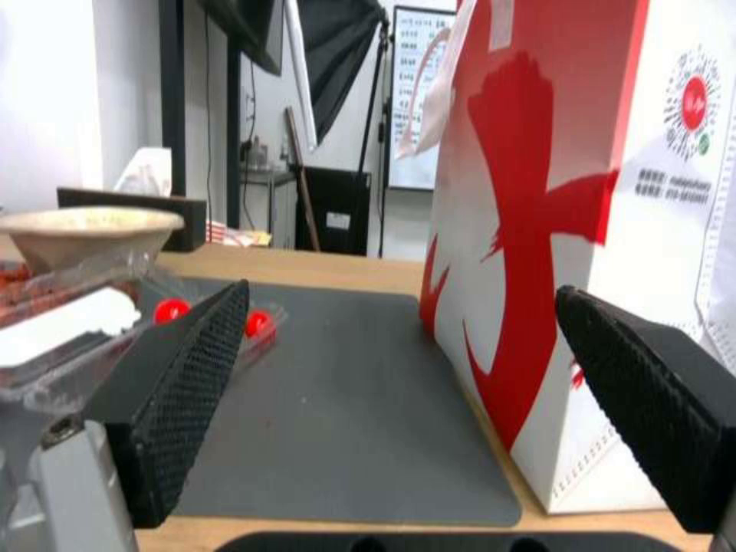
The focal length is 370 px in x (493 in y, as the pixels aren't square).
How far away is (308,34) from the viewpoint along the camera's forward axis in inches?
48.51

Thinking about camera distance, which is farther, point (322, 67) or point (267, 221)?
point (267, 221)

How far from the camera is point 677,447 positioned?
7.8 cm

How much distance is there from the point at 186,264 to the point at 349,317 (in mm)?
332

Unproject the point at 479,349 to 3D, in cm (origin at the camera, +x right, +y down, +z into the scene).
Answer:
(9.7, 4.8, 32.8)

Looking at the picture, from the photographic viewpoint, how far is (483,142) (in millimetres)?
320

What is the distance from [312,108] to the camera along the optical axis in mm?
1284

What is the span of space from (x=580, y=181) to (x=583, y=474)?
0.445 feet

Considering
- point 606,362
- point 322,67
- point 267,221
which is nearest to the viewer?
point 606,362

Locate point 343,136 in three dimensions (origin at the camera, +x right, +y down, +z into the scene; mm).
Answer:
(-185, -748, 2643)

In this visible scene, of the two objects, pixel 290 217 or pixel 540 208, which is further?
pixel 290 217

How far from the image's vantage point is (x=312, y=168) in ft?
8.735

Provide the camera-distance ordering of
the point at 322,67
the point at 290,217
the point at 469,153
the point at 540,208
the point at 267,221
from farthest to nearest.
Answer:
the point at 290,217 > the point at 267,221 > the point at 322,67 > the point at 469,153 > the point at 540,208

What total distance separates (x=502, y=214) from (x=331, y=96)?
3.768 ft

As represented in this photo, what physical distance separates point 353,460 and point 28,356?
27.5 cm

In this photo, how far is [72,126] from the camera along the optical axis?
714 millimetres

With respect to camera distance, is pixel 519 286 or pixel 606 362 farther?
pixel 519 286

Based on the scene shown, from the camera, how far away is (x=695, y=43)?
198 millimetres

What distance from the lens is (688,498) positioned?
0.077m

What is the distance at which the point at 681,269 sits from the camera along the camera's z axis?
21.9 cm

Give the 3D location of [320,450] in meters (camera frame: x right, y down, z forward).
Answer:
(-0.036, 0.096, 0.272)

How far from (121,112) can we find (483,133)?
2.804 feet

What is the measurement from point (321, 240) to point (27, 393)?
8.386ft
